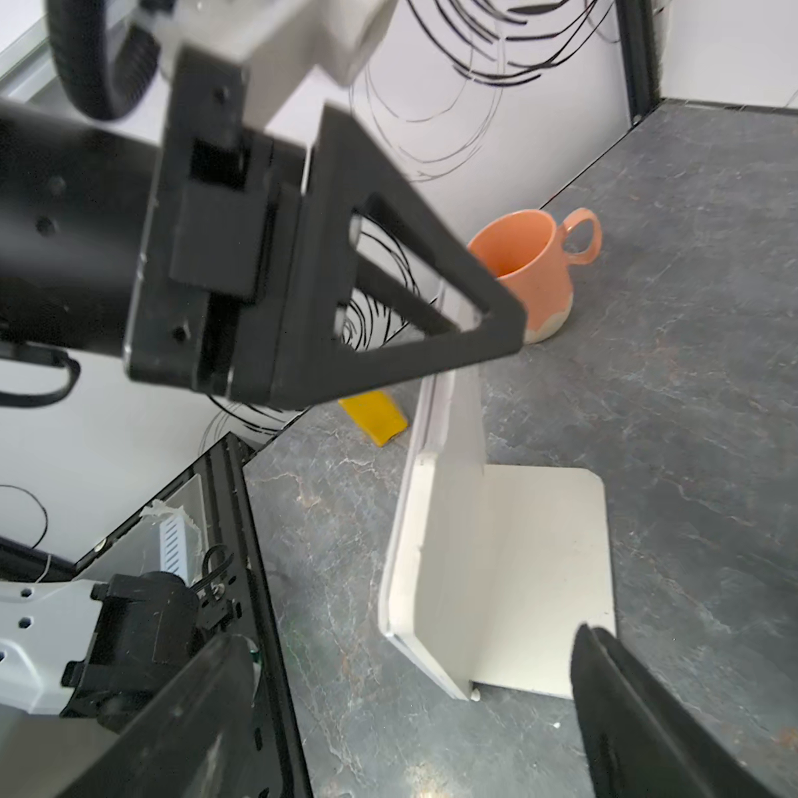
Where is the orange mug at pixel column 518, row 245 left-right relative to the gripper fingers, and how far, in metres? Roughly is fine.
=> Right: 0.10 m
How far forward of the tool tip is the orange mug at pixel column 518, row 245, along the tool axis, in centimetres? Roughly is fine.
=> 40 cm
